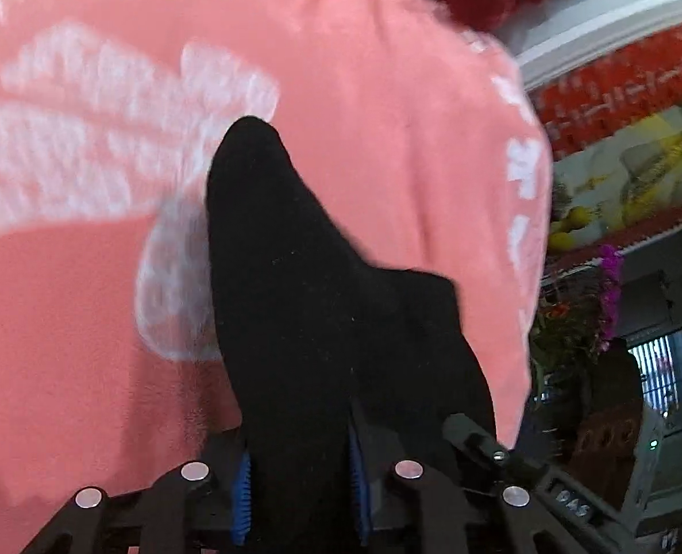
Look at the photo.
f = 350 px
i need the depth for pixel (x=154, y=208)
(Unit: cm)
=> 16.8 cm.
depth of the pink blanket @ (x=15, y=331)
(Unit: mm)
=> 98 mm.
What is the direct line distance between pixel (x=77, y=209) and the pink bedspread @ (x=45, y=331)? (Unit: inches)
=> 2.4 in.
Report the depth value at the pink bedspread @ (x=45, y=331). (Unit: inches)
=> 4.3 in.
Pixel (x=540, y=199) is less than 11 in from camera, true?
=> No.
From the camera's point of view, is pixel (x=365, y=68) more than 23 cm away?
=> Yes.
